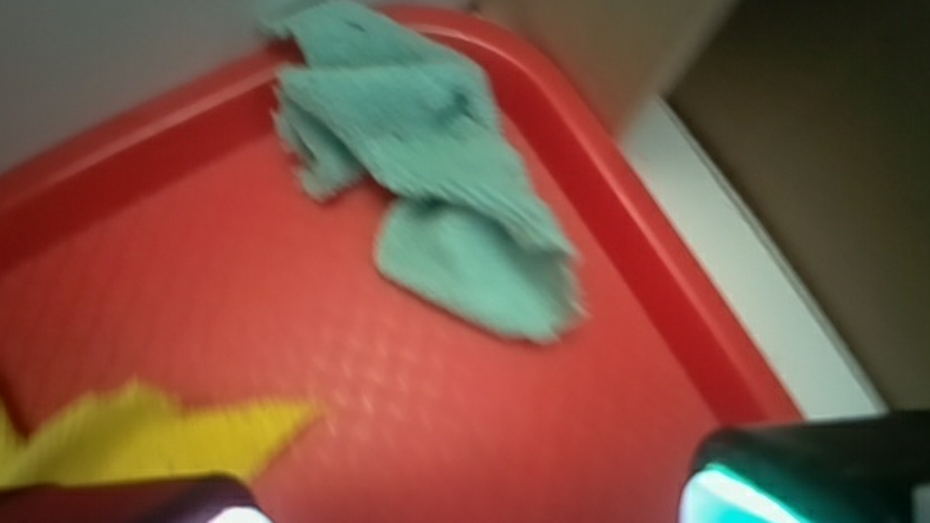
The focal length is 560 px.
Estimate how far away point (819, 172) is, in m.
0.170
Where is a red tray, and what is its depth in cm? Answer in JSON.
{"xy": [473, 510], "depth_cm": 15.5}
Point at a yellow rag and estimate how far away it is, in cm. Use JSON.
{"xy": [129, 434], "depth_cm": 13.1}
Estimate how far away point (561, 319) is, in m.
0.157
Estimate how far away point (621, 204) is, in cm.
16.8
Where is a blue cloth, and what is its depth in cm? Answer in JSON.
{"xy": [390, 105], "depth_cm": 14.6}
